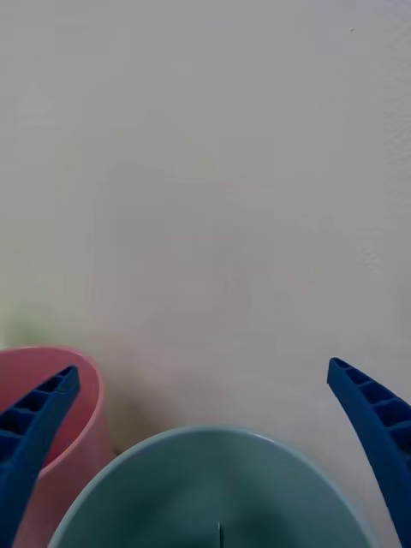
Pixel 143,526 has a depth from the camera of 239 mm.
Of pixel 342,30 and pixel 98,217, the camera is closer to pixel 342,30.
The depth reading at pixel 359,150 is 194 mm.
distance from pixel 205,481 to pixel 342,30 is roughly 305 mm
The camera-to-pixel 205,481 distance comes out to 246 mm.
